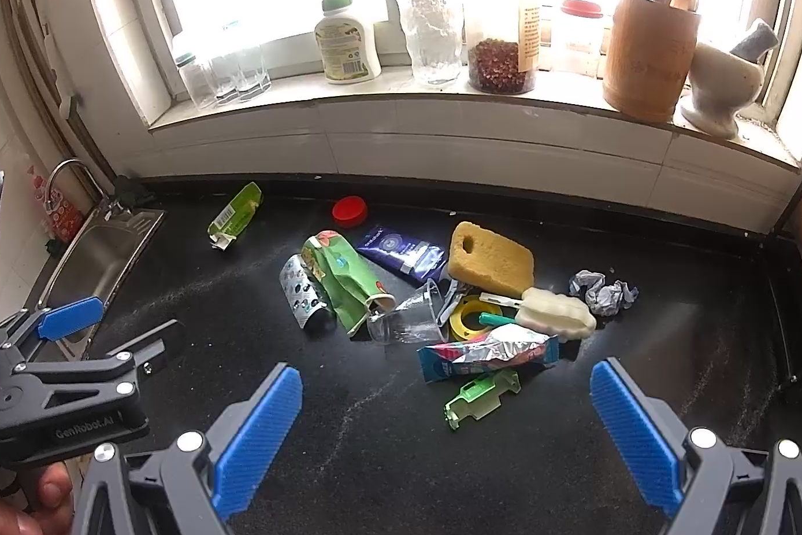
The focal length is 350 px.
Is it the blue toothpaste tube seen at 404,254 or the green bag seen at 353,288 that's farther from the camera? The blue toothpaste tube is more distant.
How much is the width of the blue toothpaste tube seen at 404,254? 4.8 centimetres wide.
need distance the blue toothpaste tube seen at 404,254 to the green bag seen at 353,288 Approximately 8.4 centimetres.
